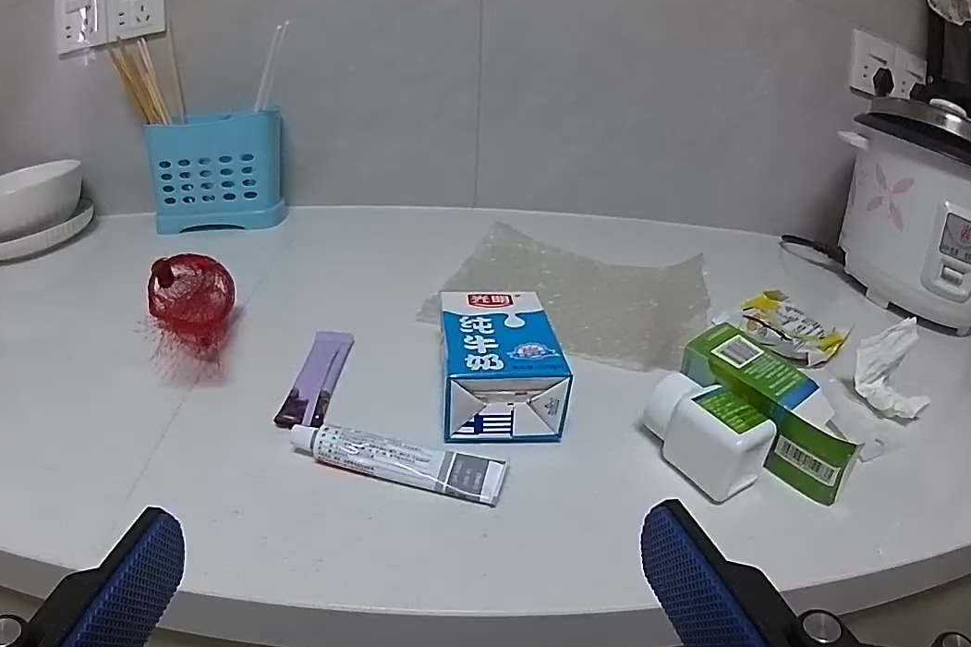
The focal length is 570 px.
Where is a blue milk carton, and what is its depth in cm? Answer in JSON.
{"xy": [509, 374], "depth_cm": 28.5}
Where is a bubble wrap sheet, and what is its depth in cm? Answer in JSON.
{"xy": [633, 316], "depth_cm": 41.9}
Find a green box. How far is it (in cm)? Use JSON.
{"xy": [807, 458], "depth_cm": 24.8}
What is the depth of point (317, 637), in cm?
22.6
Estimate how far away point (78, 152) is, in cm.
65.3
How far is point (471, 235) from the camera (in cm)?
59.6
